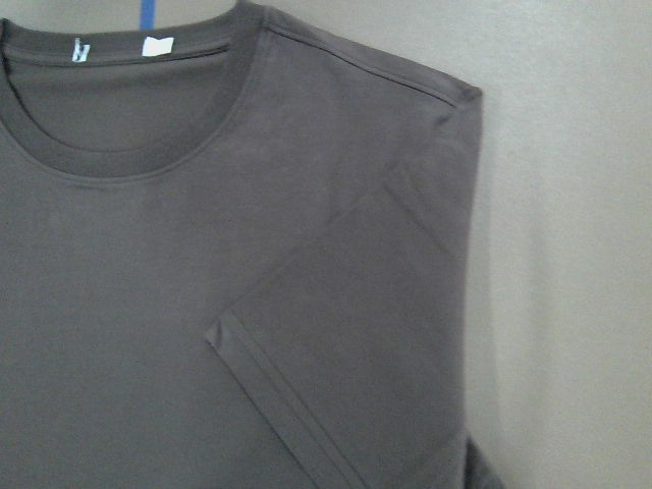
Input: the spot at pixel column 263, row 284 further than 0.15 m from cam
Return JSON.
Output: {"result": true}
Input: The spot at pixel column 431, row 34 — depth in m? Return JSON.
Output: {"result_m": 0.278}
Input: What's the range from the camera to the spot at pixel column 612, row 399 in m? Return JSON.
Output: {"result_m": 0.246}
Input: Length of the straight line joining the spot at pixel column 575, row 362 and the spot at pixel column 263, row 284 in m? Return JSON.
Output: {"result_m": 0.176}
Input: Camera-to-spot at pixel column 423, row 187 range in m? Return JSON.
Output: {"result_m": 0.268}
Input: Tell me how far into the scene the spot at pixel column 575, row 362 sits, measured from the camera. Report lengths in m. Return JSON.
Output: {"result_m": 0.250}
